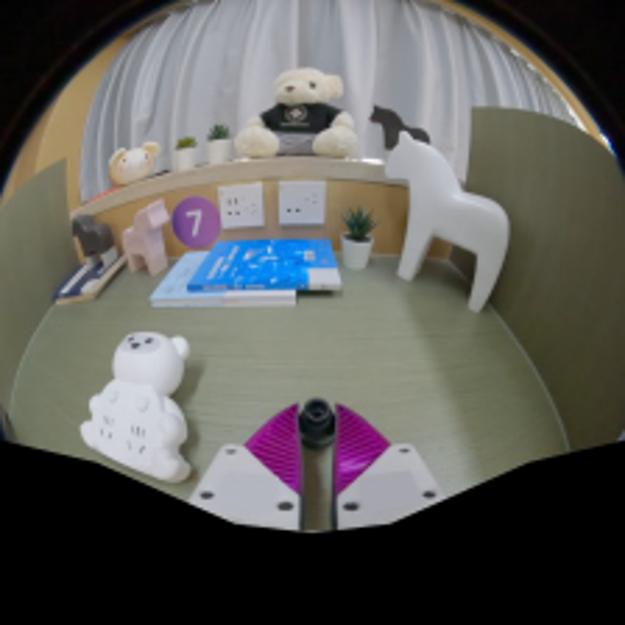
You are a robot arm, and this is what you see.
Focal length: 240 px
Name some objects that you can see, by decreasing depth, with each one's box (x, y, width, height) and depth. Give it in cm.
- purple round sign: [173, 195, 47, 53], 43.7 cm
- small potted plant: [176, 137, 22, 33], 43.7 cm
- white wall socket: [218, 184, 47, 45], 42.5 cm
- white wall socket: [279, 181, 47, 45], 42.4 cm
- small potted plant: [206, 126, 26, 39], 41.9 cm
- small potted plant: [340, 206, 37, 65], 41.3 cm
- blue book: [187, 240, 153, 53], 39.3 cm
- black horse figurine: [368, 106, 62, 45], 38.9 cm
- white teddy bear: [234, 67, 123, 92], 38.6 cm
- pink horse figurine: [123, 201, 47, 75], 38.0 cm
- blue book: [151, 251, 145, 56], 35.0 cm
- white horse figurine: [385, 131, 126, 181], 31.6 cm
- plush toy head: [112, 332, 78, 64], 18.4 cm
- white teddy bear: [81, 332, 109, 151], 15.0 cm

